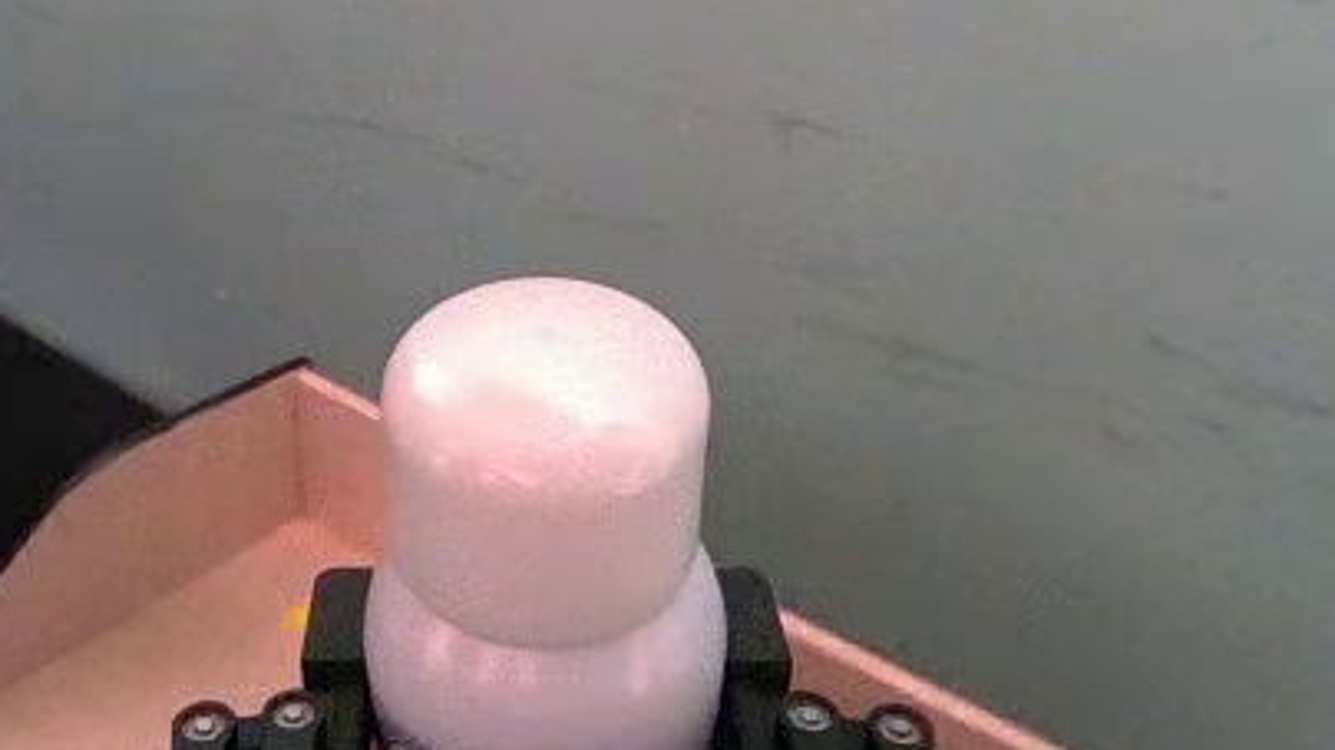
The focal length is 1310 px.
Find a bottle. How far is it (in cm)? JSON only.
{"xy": [543, 619], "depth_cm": 13.0}
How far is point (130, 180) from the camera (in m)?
0.611
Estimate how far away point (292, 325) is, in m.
0.562
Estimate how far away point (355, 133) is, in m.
0.495
